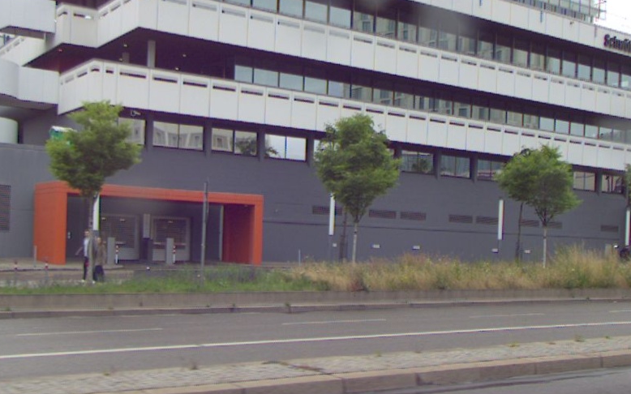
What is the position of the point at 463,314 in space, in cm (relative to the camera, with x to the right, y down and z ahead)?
(351, 272, 1929)

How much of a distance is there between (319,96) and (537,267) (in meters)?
21.3

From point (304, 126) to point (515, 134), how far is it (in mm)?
17766

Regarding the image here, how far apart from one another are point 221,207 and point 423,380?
3595 centimetres

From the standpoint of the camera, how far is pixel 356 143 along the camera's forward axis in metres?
27.3

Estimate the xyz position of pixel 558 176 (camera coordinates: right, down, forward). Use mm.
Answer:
(9603, -762, 32770)

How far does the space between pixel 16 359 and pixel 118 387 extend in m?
3.73

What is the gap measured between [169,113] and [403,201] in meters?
17.7

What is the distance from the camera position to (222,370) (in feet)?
26.9

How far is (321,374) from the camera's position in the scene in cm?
843

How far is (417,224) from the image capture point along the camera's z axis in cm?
5484

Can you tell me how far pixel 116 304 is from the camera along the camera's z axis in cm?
1891

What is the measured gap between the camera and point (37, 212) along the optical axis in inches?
1477

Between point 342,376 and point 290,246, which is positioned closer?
point 342,376

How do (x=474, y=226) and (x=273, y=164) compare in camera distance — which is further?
(x=474, y=226)

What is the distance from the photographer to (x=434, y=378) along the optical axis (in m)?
9.27

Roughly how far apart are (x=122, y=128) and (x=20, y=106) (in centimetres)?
2855

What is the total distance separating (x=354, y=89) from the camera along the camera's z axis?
51.9 meters

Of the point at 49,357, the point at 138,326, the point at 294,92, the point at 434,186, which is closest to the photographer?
the point at 49,357

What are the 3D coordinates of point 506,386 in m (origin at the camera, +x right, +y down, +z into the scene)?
(2.11, 2.02, 8.93)

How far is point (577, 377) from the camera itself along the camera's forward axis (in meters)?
9.85

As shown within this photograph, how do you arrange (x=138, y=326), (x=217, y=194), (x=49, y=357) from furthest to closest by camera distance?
1. (x=217, y=194)
2. (x=138, y=326)
3. (x=49, y=357)

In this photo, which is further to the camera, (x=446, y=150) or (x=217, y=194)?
(x=446, y=150)
